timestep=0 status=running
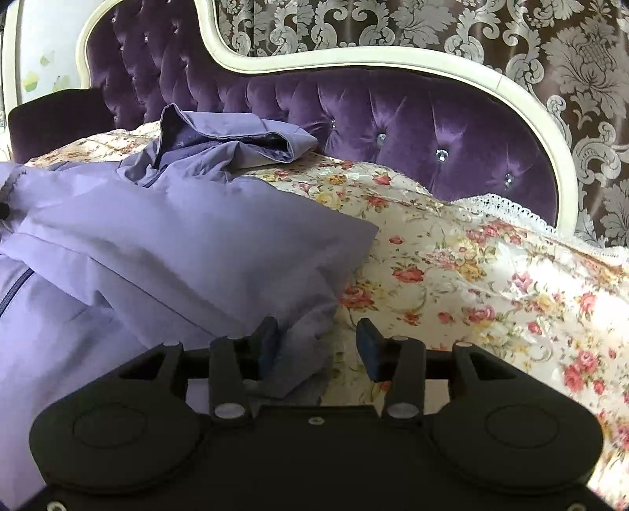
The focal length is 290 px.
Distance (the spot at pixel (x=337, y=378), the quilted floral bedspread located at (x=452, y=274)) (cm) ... 14
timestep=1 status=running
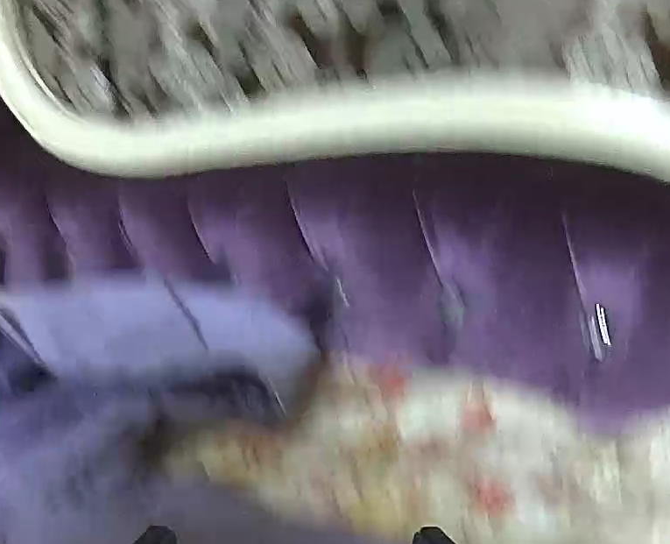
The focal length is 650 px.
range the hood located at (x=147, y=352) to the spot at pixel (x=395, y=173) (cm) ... 20
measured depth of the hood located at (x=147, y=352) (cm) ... 38
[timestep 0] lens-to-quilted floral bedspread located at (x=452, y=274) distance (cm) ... 22
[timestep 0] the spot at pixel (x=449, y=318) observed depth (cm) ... 18
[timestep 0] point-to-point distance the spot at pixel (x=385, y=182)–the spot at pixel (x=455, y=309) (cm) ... 23
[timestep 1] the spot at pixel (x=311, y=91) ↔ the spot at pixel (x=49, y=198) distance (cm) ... 29
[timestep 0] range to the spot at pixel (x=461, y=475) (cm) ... 4
